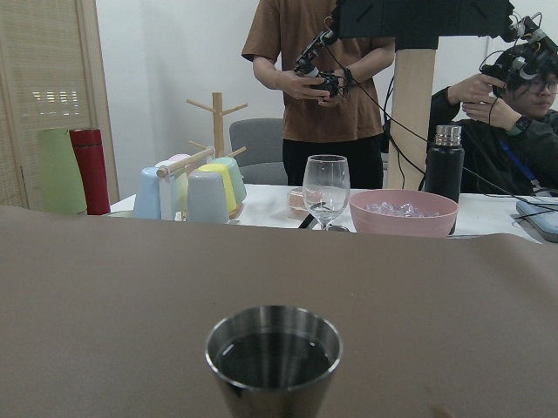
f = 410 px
Which object has the greater depth, pixel (192, 178) or pixel (497, 34)?
That would be pixel (497, 34).
What depth would a depth sensor at the camera report for pixel (311, 16)?
Roughly 138.3 cm from the viewpoint.
Which one is farther, camera-wise: pixel (404, 129) or pixel (515, 93)?
Pixel (515, 93) is the more distant one.
